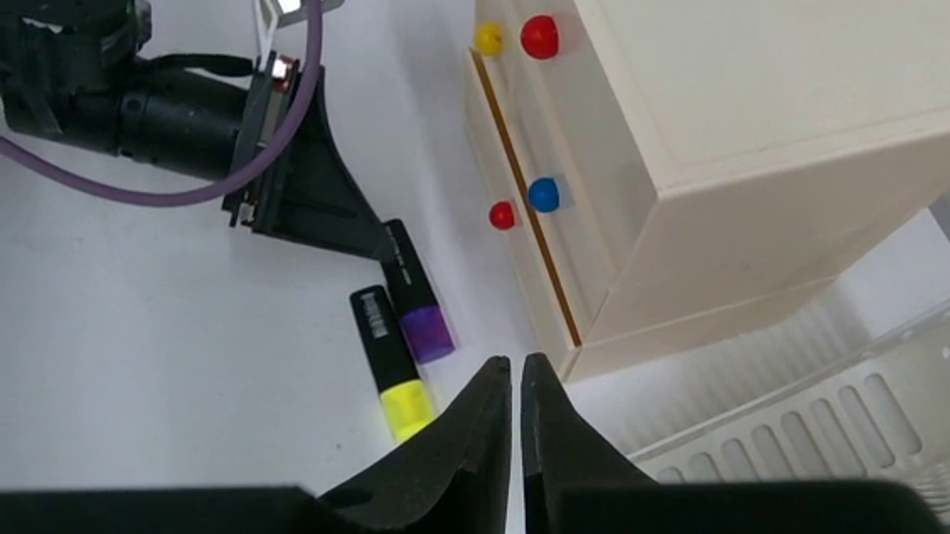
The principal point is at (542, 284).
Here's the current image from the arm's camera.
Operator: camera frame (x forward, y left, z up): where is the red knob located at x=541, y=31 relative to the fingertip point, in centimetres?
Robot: [14.1, -0.5, 13.0]
